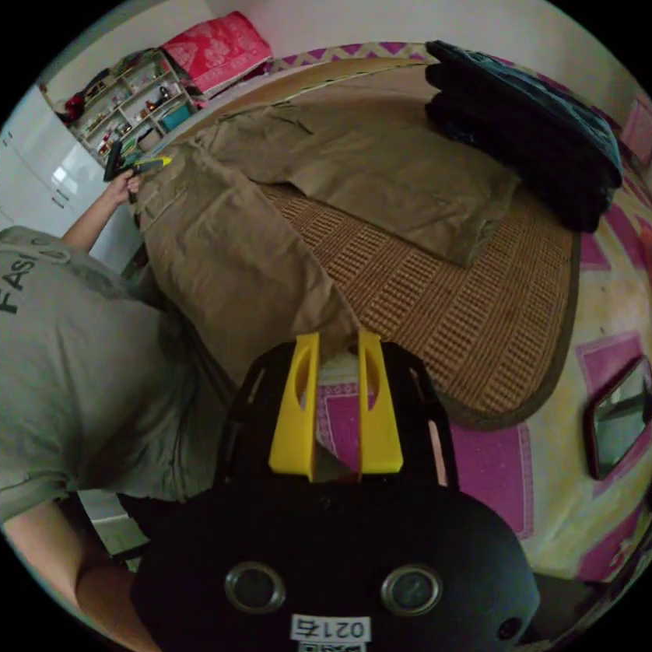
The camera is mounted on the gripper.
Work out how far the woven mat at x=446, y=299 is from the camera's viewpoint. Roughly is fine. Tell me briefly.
Close to 22 centimeters.
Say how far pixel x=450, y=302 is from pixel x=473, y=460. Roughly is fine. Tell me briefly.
Straight line: 16 centimeters.
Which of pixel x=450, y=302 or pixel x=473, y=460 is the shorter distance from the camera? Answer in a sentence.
It looks like pixel x=473, y=460 is nearer.
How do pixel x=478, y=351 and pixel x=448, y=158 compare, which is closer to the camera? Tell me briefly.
Pixel x=478, y=351, it seems.
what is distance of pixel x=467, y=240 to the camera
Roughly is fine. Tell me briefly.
Around 23 centimeters.
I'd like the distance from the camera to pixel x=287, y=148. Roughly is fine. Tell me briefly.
Depth: 41 centimeters.
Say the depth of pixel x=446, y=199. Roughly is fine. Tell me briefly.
26 centimeters from the camera.
